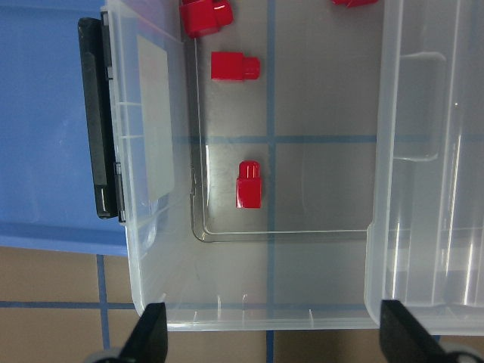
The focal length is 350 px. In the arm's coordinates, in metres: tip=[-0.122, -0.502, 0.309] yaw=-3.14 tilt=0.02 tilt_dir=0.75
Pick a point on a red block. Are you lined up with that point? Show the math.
Red block: at (249, 181)
Spot straight below the gripper: (259, 200)
Offset right in the picture ≈ -0.011 m
Offset up in the picture ≈ 0.024 m
Picture right, in the arm's axes = (cos(yaw), sin(yaw)) = (cos(-3.14), sin(-3.14)) = (-1.000, -0.002)
Picture up, in the arm's axes = (-sin(yaw), cos(yaw)) = (0.002, -1.000)
Move = offset right · picture right + offset up · picture up = -0.011 · (-1.000, -0.002) + 0.024 · (0.002, -1.000) = (0.011, -0.024) m
Goal = tip + move = (-0.122, -0.502) + (0.011, -0.024) = (-0.111, -0.526) m
Distance to move = √(0.011² + (-0.024)²) = 0.026 m
Lined up (within 0.02 m)? 0.026 ≥ 0.02, so no
